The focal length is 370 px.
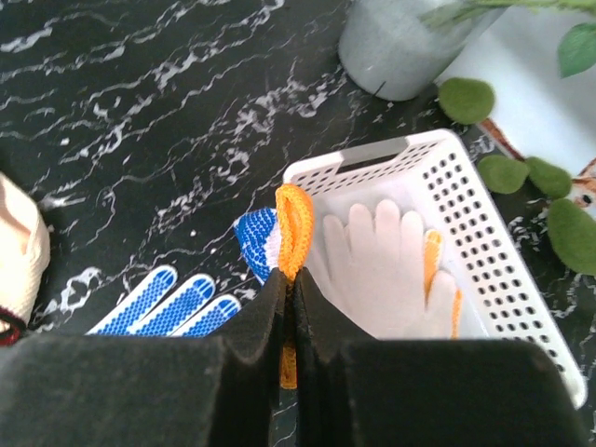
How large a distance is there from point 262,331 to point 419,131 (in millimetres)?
477

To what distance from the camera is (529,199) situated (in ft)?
1.695

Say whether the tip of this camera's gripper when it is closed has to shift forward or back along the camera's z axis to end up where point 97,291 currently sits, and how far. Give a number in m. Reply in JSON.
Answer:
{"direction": "forward", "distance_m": 0.177}

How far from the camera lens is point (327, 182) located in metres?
0.378

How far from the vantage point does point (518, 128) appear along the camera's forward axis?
52.8cm

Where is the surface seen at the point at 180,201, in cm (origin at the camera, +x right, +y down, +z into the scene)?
(-12.1, -2.7, 37.3)

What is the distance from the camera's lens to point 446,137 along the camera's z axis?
1.288ft

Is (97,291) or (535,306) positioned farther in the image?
(535,306)

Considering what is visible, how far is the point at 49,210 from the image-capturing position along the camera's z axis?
1.102ft

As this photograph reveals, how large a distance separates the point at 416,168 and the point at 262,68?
228mm

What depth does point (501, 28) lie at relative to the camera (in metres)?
0.446

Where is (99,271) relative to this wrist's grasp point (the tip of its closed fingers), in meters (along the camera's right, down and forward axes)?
(-0.180, 0.021, 0.182)

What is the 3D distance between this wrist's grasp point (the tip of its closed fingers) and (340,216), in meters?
0.273

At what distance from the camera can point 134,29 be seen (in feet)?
1.386

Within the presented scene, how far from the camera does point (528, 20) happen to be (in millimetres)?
412

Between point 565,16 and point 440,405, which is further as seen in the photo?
point 565,16

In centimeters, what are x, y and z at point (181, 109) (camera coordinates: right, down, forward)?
(-13.1, -13.2, 40.7)

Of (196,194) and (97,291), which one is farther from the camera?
(196,194)

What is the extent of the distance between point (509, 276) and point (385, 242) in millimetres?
131

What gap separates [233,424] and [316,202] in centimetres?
37.4

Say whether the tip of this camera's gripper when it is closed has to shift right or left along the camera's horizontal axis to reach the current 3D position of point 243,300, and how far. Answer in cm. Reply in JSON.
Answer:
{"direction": "left", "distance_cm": 5.2}

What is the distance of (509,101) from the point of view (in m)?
0.513

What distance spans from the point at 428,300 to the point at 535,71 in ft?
1.078

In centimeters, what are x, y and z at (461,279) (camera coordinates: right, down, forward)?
(19.1, 6.1, 42.6)

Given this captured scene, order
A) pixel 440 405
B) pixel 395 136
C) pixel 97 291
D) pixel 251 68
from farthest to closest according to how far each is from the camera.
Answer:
pixel 395 136 > pixel 251 68 > pixel 97 291 > pixel 440 405

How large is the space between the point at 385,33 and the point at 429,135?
0.137m

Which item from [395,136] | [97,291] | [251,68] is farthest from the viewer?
[395,136]
